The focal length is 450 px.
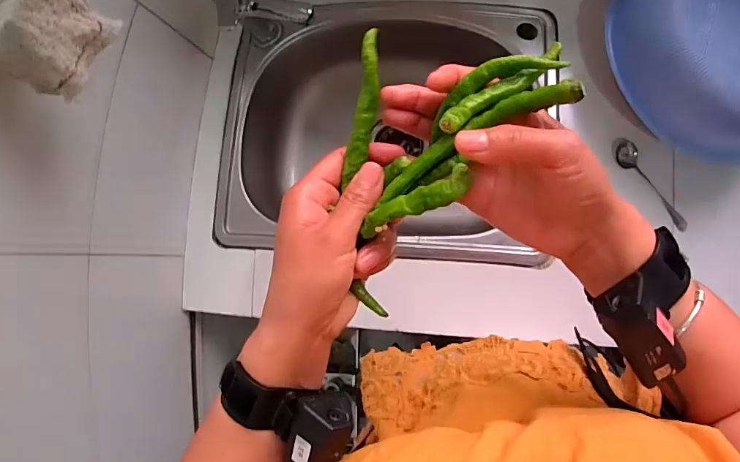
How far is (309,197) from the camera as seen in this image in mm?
272

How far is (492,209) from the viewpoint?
10.50 inches

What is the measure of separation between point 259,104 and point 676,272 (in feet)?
2.219

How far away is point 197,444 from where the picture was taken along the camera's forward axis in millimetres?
274

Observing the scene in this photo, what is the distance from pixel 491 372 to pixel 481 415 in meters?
0.065

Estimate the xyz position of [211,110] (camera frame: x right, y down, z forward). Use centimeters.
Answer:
(-25.6, -20.0, 67.6)

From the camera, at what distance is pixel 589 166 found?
0.213m

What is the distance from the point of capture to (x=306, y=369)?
0.271 m

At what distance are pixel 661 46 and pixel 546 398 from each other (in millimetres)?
411

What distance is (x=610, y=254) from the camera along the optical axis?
236mm

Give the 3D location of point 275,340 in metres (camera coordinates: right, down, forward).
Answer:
(-0.056, 0.063, 0.255)

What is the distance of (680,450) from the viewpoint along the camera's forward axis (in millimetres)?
177

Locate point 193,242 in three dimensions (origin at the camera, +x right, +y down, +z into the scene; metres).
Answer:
(-0.276, 0.011, 0.668)

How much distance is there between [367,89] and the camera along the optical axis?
0.267 m

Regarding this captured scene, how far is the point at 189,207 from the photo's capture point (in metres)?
0.669

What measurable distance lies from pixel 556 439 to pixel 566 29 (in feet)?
1.956
